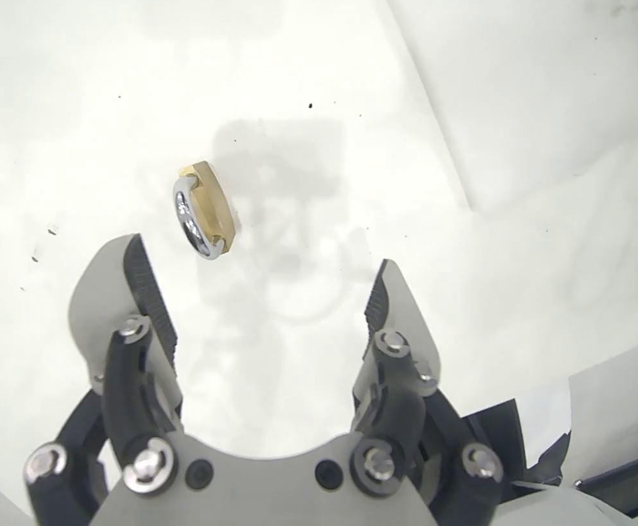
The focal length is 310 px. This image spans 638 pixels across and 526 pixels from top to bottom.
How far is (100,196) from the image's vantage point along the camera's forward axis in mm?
156

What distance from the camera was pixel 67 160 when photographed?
14.6 centimetres

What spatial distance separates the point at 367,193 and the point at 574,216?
131 mm

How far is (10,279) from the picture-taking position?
0.165 metres

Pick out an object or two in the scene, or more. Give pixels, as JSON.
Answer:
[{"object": "small brass padlock", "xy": [204, 214]}]

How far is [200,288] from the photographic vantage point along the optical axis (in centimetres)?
18.6

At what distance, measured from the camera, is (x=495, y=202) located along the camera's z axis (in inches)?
7.54

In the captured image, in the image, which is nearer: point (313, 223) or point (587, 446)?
point (313, 223)

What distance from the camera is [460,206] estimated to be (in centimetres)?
19.0

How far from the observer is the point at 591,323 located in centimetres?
24.0

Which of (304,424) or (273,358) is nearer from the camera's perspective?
(273,358)

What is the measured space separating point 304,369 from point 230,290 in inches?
3.18

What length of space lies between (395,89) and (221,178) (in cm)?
10.1

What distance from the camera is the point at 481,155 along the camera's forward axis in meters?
0.180

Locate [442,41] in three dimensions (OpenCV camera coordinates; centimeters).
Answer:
(6.0, -10.8, 15.5)

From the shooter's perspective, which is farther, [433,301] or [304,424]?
[304,424]

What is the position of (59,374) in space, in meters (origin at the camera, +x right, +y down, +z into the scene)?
(-0.190, 0.084, 0.197)

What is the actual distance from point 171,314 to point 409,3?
21.4 centimetres
